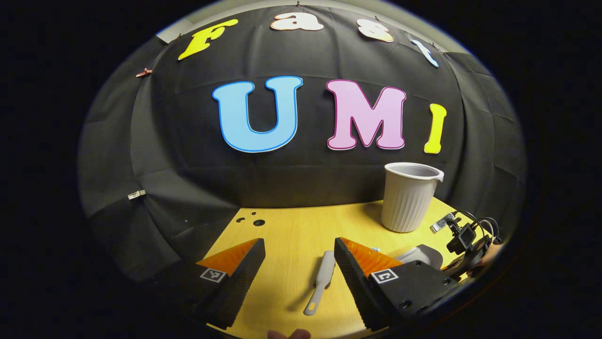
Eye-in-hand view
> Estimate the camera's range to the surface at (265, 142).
I'd say 49.0 cm.
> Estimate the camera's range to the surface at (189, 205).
I'd say 53.8 cm.
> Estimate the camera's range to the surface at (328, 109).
I'd say 46.0 cm.
